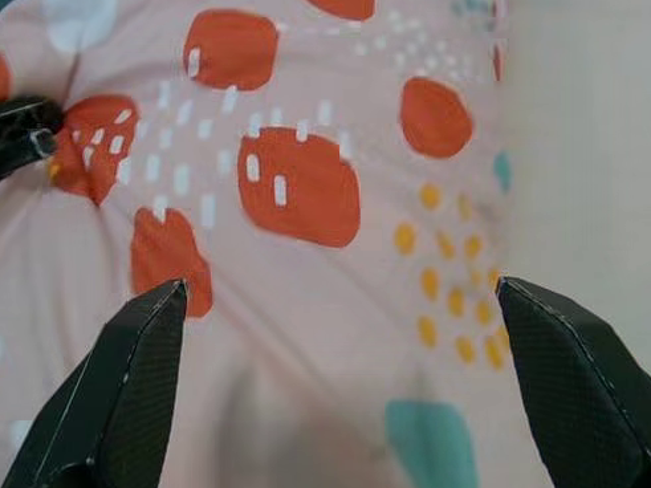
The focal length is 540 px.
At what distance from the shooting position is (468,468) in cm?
22.1

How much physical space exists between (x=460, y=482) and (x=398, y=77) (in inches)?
8.27

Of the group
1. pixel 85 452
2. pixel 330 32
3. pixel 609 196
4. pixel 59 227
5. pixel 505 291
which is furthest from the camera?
pixel 609 196

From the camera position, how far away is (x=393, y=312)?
0.24m

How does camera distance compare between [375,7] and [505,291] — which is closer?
[505,291]

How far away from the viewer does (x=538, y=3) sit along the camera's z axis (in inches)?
18.53

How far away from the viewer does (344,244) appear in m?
0.25

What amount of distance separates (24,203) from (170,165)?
7.5 centimetres

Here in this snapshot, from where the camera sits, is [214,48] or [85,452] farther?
[214,48]

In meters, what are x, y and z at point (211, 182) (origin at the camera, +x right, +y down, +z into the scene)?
(-0.056, -0.030, 0.260)

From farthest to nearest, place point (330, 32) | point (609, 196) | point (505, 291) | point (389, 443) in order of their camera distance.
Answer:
point (609, 196) > point (330, 32) > point (389, 443) > point (505, 291)

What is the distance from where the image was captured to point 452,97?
12.61 inches

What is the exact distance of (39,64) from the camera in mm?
293

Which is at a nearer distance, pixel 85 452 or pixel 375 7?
pixel 85 452

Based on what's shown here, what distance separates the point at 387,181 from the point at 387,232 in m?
0.03

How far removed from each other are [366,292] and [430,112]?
0.400ft

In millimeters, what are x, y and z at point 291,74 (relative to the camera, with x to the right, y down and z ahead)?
(-19, -93, 291)

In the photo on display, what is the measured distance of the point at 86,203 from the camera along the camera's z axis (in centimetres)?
26.2

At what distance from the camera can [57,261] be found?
0.24 m

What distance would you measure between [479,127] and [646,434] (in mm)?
277

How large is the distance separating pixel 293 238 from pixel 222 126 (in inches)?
2.94

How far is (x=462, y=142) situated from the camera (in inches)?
12.17

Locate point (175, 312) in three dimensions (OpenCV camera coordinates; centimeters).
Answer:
(-2.8, 1.3, 10.0)
